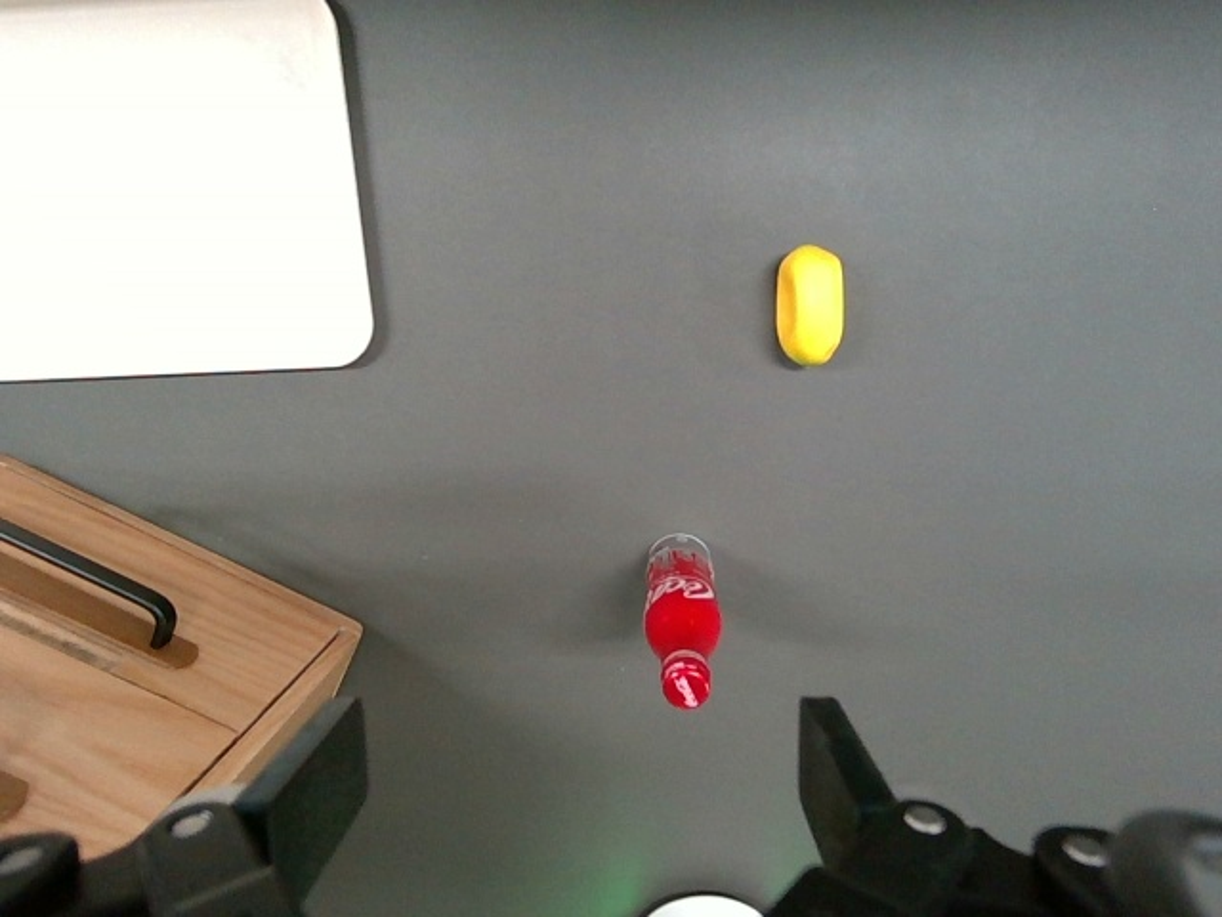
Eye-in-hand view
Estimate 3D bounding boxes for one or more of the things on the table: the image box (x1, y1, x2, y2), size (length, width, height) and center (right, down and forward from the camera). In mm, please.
- red bottle: [643, 535, 722, 709]; [46, 40, 186]; [48, 98, 504] mm
- yellow soap bar: [777, 245, 844, 365]; [78, 40, 46]; [140, -110, 520] mm

